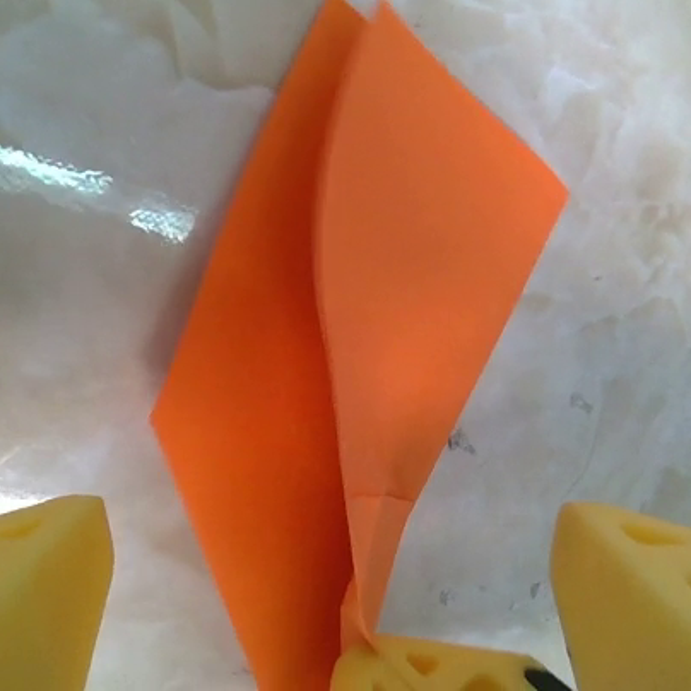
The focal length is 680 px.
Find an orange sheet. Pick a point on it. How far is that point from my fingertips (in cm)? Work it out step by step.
Where the fingertips would meet: pixel (333, 532), depth: about 9.4 cm
Orange sheet: pixel (390, 221), depth: about 16.7 cm
Forward = object depth - fingertip depth = 16.7 - 9.4 = 7.3 cm
Right of the fingertips: about 1.5 cm
Down from the fingertips: about -5.0 cm
Distance = sqrt(forward^2 + right^2 + down^2) = sqrt(7.3^2 + 1.5^2 + (-5.0)^2) = 9.0 cm
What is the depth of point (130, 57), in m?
0.128
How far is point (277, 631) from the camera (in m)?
0.175
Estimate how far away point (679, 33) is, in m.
0.214
